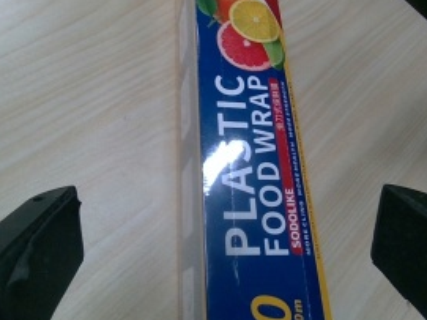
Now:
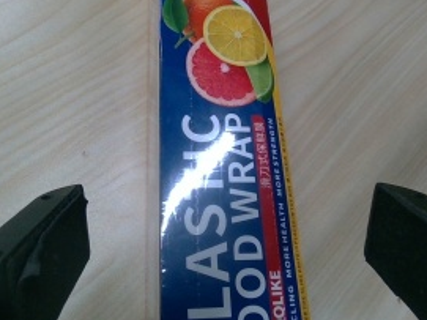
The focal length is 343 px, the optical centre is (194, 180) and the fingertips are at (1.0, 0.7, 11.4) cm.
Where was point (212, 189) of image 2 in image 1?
[239, 128]
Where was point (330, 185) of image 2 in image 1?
[328, 153]
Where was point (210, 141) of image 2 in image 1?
[237, 94]
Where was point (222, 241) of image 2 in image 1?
[248, 166]
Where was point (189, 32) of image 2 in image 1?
[218, 16]
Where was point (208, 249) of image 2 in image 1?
[238, 171]
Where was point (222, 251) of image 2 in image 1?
[249, 172]
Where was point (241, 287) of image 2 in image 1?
[264, 199]
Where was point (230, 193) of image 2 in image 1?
[254, 132]
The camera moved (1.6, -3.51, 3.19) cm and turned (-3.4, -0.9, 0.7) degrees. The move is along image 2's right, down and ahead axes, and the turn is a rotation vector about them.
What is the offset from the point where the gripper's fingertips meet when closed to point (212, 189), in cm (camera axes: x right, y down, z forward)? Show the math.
In image 1: (239, 128)
Lens distortion: small
Corrected for the turn = (239, 128) rotated by (3.4, 0.9, -0.7) degrees = (244, 106)
Parallax in y = 106 − 189 = -83 px
Pixels from centre = 106 − 180 = -74 px
Depth = (focal length × move down − pixels from centre × move ahead) ÷ parallax = (343 × (-3.51) − (-74) × 3.19) ÷ (-83) = (-1203.93 − (-236.06)) ÷ (-83) = -967.87 ÷ (-83) = 11.7 cm
Right of the camera = (x − centre x) × depth ÷ focal length = (212 − 194) × 11.7 ÷ 343 = 0.6 cm
Down from the camera = (y − centre y) × depth ÷ focal length = (189 − 180) × 11.7 ÷ 343 = 0.3 cm
From the fingertips = (right, down, depth) − fingertips = (0.6, 0.3, 11.7) − (1.0, 0.7, 11.4) = (-0.4, -0.4, 0.3) cm
Between the fingers? yes
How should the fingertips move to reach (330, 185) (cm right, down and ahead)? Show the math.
In image 1: (328, 153)
Lens distortion: small
Corrected for the turn = (328, 153) rotated by (3.4, 0.9, -0.7) degrees = (335, 130)
Parallax in y = 130 − 185 = -55 px
Pixels from centre = 130 − 180 = -50 px
Depth = (focal length × move down − pixels from centre × move ahead) ÷ parallax = (343 × (-3.51) − (-50) × 3.19) ÷ (-55) = (-1203.93 − (-159.5)) ÷ (-55) = -1044.43 ÷ (-55) = 19.0 cm
Right of the camera = (x − centre x) × depth ÷ focal length = (330 − 194) × 19.0 ÷ 343 = 7.5 cm
Down from the camera = (y − centre y) × depth ÷ focal length = (185 − 180) × 19.0 ÷ 343 = 0.3 cm
From the fingertips = (right, down, depth) − fingertips = (7.5, 0.3, 19.0) − (1.0, 0.7, 11.4) = (6.5, -0.4, 7.6) cm
Between the fingers? no
